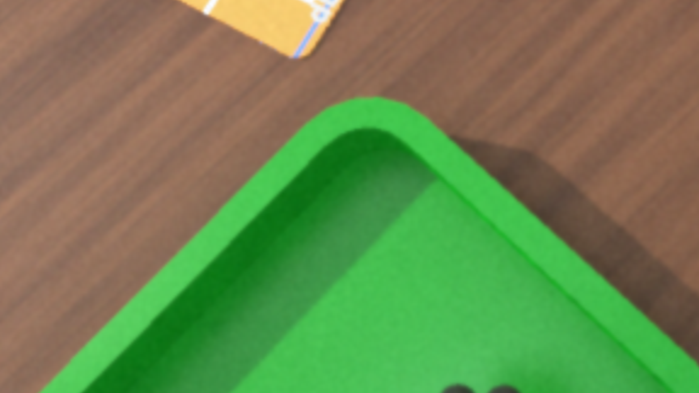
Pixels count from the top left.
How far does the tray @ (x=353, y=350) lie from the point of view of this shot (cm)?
15.8 centimeters
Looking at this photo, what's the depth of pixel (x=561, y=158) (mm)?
158 millimeters
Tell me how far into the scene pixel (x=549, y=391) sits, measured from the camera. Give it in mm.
148 millimeters
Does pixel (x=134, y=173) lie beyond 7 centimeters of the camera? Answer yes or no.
yes
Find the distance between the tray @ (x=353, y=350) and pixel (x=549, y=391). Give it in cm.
3.4 centimeters
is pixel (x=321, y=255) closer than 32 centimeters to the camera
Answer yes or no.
yes
